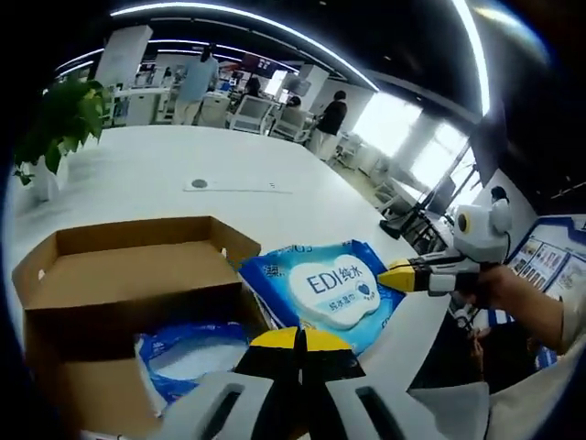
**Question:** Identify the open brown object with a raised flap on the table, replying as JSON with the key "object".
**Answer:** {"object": "cardboard box"}

**Question:** Let me know the depth of the point at (202, 271). Give it in cm.
**Answer:** 18.5 cm

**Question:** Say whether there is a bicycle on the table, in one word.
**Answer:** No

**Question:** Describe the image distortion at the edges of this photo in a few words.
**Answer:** Strong fisheye curving with dark corners

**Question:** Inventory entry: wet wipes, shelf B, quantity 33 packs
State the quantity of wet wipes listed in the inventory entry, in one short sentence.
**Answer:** The listed quantity is 33 packs.

